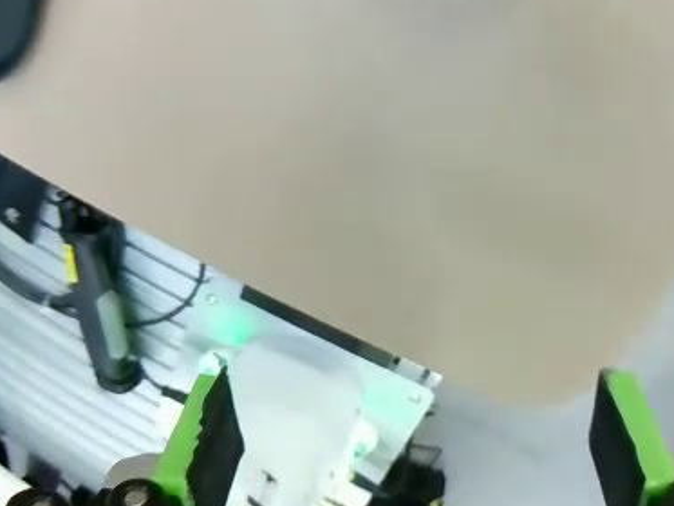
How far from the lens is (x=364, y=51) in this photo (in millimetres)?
335

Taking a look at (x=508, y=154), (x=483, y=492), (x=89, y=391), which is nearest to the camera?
(x=508, y=154)

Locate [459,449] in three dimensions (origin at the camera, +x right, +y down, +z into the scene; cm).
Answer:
(27.3, 45.1, 142.6)

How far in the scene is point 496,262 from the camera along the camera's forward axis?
0.370 metres

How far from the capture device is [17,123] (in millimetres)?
413

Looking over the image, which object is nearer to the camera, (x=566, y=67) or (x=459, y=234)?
(x=566, y=67)

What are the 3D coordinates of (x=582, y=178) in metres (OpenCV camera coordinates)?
(0.133, -0.040, 0.335)

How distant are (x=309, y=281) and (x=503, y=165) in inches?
5.51

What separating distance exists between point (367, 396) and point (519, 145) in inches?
13.42

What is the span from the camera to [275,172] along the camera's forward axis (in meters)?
0.380

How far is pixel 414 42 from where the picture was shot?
12.83 inches

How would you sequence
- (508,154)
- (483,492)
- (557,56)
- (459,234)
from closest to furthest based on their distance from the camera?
(557,56) → (508,154) → (459,234) → (483,492)

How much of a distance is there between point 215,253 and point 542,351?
0.216m

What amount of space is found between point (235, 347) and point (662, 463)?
0.553m

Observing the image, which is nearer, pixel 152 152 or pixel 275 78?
pixel 275 78

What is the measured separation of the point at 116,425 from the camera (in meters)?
0.742

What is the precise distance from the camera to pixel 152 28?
358mm

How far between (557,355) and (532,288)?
0.170 ft

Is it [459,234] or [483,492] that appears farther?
[483,492]

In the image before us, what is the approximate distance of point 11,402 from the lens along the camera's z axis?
31.04 inches

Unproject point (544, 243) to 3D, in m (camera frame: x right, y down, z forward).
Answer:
(0.118, -0.005, 0.357)

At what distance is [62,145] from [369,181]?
212mm

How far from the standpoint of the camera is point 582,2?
294 millimetres
